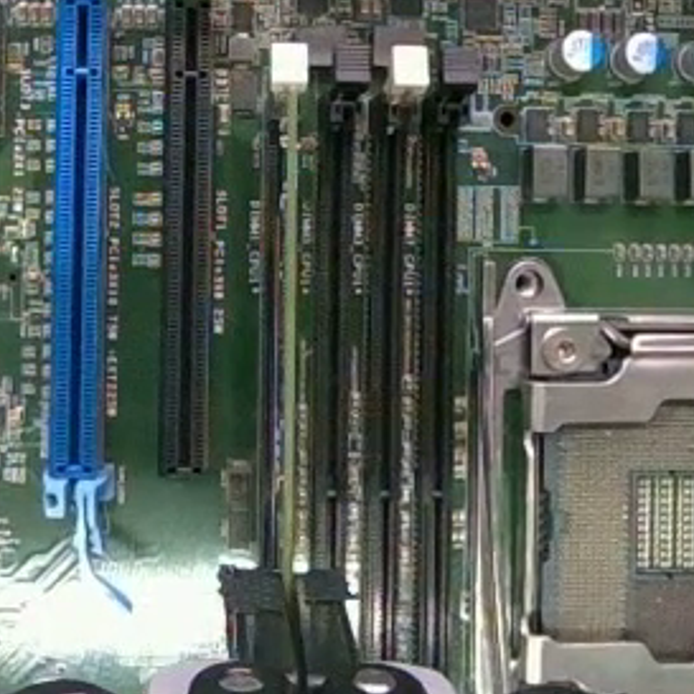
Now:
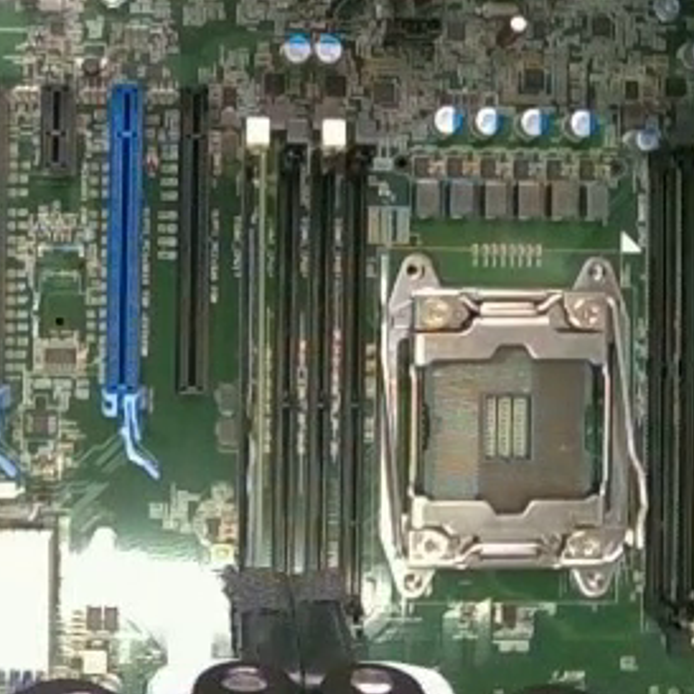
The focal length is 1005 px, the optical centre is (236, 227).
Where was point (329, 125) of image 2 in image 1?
[402, 54]
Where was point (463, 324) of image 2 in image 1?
[606, 366]
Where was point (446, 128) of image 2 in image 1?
[579, 63]
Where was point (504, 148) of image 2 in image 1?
[662, 97]
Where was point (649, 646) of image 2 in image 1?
out of view
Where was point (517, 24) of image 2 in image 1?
out of view
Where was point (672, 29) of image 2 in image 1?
out of view
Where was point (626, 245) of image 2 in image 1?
out of view
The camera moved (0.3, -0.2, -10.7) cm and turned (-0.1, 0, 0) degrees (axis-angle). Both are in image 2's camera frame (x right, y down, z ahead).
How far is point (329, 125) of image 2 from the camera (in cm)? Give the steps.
Same point in image 1: (402, 54)
Lens distortion: small
Without the rotation = (402, 54) rotated by (0.1, 0, 0) degrees = (402, 52)
Disparity in x = 402 - 329 = 73 px
Pixels from centre = 402 - 236 = 166 px
Depth = (focal length * move right - pixels from centre * move ahead) / disparity = (1005 * 0.3 - 166 * (-10.7)) / 73 = (301.5 - (-1776.2)) / 73 = 2077.7 / 73 = 28.5 cm
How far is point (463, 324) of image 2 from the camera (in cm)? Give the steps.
Same point in image 1: (606, 366)
Lens distortion: small
Without the rotation = (606, 366) rotated by (0.1, 0, 0) degrees = (606, 364)
Disparity in x = 606 - 463 = 143 px
Pixels from centre = 606 - 236 = 370 px
Depth = (focal length * move right - pixels from centre * move ahead) / disparity = (1005 * 0.3 - 370 * (-10.7)) / 143 = (301.5 - (-3959)) / 143 = 4260.5 / 143 = 29.8 cm
